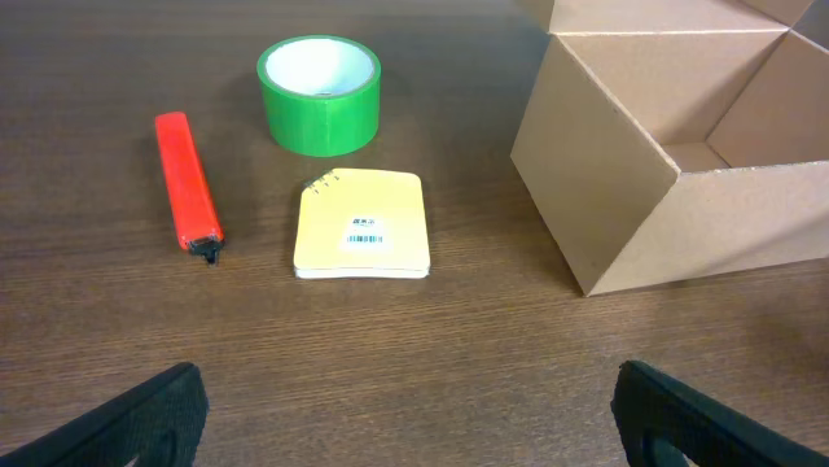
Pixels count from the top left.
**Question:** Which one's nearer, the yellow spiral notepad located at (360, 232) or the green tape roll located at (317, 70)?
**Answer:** The closer one is the yellow spiral notepad.

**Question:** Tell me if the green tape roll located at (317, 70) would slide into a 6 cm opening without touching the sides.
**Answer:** no

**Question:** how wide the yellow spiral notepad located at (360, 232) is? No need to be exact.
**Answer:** About 8 cm.

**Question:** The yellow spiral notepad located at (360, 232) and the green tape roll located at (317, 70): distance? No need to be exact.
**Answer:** About 16 cm apart.

